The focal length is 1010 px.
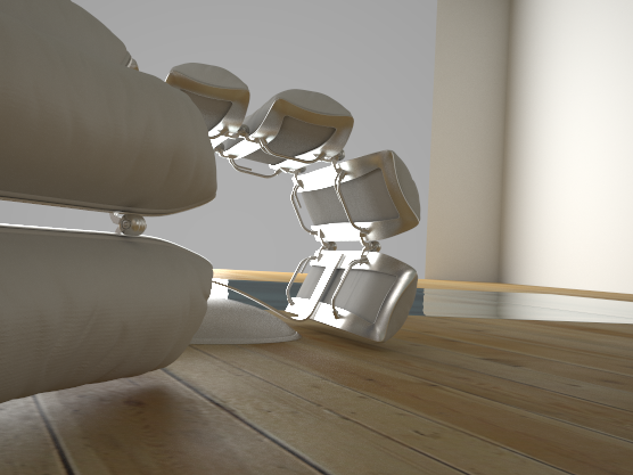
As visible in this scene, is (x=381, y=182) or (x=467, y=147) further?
(x=467, y=147)

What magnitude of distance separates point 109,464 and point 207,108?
93cm

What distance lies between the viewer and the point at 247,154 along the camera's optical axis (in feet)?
5.91

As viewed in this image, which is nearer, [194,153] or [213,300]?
[194,153]

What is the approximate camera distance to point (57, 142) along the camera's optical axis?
0.71 metres

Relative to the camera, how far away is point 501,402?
3.39 ft

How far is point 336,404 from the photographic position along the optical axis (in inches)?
37.1

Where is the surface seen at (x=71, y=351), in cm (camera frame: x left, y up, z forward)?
(18, -9, 75)

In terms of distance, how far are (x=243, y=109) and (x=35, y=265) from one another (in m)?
0.80

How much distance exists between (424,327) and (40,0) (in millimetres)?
1380

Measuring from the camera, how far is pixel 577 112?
294 inches

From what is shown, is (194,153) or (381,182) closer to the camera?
(194,153)

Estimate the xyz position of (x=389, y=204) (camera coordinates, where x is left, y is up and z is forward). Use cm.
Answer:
(-11, 5, 153)

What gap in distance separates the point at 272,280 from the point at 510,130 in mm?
3816

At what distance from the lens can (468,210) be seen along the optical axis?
8291mm

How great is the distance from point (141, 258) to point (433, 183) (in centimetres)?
738

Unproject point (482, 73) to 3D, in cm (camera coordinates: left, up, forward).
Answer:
(-134, 134, 833)

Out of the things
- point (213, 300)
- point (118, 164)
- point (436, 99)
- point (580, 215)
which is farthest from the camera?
point (436, 99)

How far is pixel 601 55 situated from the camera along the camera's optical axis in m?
7.22

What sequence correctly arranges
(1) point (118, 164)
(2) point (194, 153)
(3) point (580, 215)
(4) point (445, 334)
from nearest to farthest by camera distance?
(1) point (118, 164), (2) point (194, 153), (4) point (445, 334), (3) point (580, 215)

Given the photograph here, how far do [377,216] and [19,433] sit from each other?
0.93 metres

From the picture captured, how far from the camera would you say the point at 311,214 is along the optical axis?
1963 millimetres

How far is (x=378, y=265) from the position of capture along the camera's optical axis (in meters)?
1.56
